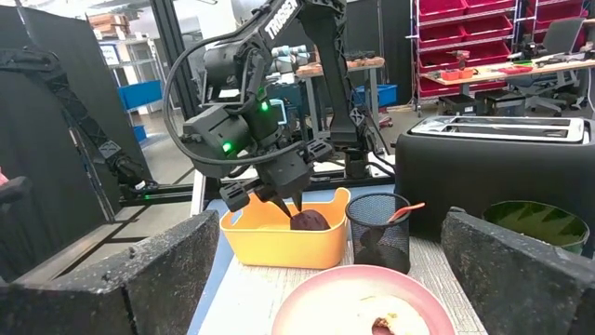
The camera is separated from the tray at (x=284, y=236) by 0.4m.
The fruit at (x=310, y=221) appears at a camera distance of 0.5m.
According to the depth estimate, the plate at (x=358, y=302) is 0.4m from the camera.
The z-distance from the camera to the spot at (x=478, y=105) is 2.6m.
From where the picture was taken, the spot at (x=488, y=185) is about 0.4m away.
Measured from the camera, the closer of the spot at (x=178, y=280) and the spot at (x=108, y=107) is the spot at (x=178, y=280).
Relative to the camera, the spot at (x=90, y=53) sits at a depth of 2.6m.
